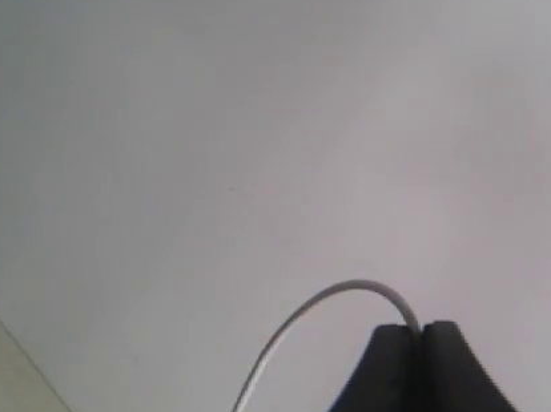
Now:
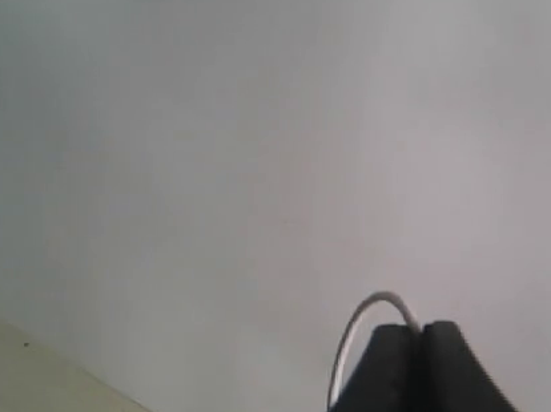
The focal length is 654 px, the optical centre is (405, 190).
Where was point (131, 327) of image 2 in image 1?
[16, 227]
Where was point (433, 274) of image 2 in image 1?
[357, 303]
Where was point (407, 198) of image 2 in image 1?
[365, 220]
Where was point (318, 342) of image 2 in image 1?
[210, 321]
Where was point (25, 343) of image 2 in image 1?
out of view
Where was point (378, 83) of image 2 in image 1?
[386, 98]
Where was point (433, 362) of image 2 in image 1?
on the gripper
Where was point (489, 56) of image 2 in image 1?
[504, 121]
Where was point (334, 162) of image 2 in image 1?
[307, 155]
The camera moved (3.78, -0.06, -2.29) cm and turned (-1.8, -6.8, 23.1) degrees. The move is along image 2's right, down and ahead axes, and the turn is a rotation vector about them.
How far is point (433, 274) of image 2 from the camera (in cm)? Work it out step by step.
Same point in image 1: (357, 303)
Lens distortion: small
Without the rotation = (357, 303) rotated by (1.8, 6.8, -23.1) degrees = (477, 277)
Disparity in x = 477 − 433 = 44 px
Pixels from centre = 477 − 405 = 72 px
Depth = (focal length × move right − pixels from centre × move ahead) ÷ disparity = (654 × 3.78 − 72 × (-2.29)) ÷ 44 = (2472.12 − (-164.88)) ÷ 44 = 2637 ÷ 44 = 59.9 cm
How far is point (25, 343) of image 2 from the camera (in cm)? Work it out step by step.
Same point in image 1: out of view, so can't triangulate
Depth by eye ≈ 94.5 cm
